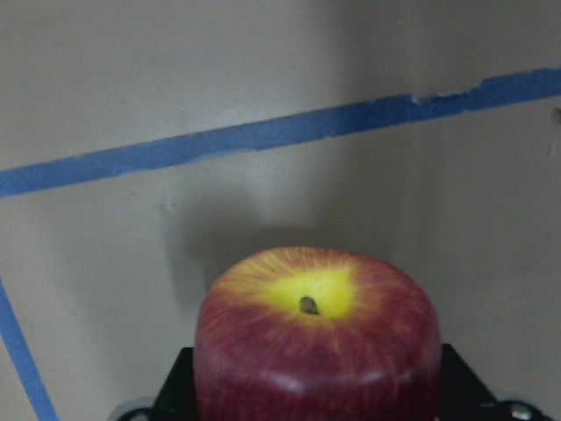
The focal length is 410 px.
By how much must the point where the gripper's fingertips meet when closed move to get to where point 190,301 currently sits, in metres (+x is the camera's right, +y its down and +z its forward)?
(-0.051, -0.021, 0.008)

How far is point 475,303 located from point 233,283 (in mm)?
100

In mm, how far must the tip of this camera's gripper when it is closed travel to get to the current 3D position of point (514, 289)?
84

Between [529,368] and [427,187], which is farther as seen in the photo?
[529,368]

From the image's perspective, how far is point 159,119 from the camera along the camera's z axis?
14.7 centimetres

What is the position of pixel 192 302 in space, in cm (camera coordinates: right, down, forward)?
(-3.7, 3.7, 16.8)

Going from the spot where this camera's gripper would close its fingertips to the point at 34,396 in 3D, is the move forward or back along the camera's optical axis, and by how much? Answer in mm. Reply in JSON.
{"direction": "forward", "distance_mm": 25}

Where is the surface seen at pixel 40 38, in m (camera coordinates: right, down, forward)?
(-0.084, -0.060, 0.140)

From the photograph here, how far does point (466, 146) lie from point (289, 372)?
10.0 cm

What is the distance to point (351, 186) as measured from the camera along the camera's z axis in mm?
151

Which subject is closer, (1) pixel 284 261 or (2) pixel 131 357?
(1) pixel 284 261

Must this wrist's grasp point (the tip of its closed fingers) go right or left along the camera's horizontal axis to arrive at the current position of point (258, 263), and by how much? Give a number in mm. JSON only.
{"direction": "left", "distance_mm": 21}

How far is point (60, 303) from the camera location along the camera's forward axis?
0.17 m

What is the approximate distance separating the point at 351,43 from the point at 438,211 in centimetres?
6.9

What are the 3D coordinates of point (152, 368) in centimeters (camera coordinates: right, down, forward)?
(-5.7, 6.9, 17.8)

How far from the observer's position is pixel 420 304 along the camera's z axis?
13.1 cm

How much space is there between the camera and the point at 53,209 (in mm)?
159

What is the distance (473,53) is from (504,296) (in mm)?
94

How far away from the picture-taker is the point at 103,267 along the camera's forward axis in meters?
0.17

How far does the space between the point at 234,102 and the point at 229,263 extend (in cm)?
6.2

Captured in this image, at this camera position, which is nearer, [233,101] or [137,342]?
[233,101]

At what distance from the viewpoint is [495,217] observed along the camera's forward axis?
0.15m

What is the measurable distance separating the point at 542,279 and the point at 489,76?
8.2 cm

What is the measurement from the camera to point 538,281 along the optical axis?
160mm

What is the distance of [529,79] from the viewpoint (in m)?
0.14
